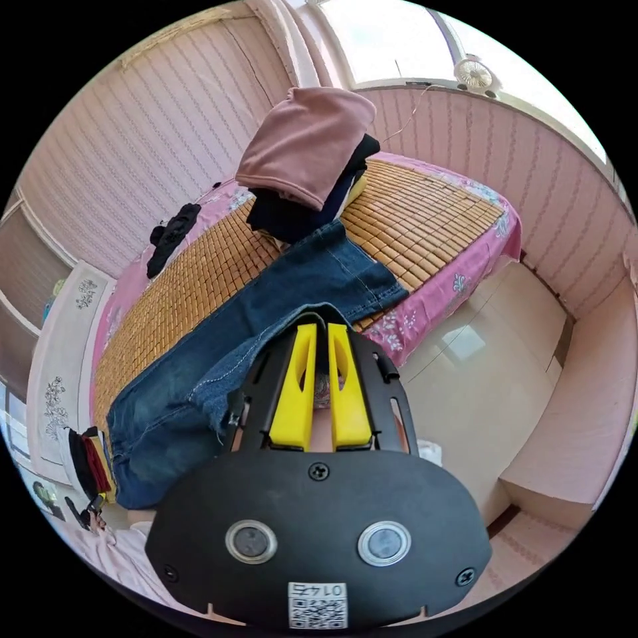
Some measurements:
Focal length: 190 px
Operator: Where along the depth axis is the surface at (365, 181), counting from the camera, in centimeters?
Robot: 47.5 cm
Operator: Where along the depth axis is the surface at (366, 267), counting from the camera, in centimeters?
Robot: 34.4 cm
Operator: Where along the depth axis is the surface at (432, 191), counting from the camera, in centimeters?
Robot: 43.1 cm
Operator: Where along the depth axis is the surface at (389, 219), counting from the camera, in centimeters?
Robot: 41.0 cm
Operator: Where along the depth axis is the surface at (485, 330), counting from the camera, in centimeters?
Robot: 67.7 cm
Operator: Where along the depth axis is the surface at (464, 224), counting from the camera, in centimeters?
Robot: 34.6 cm
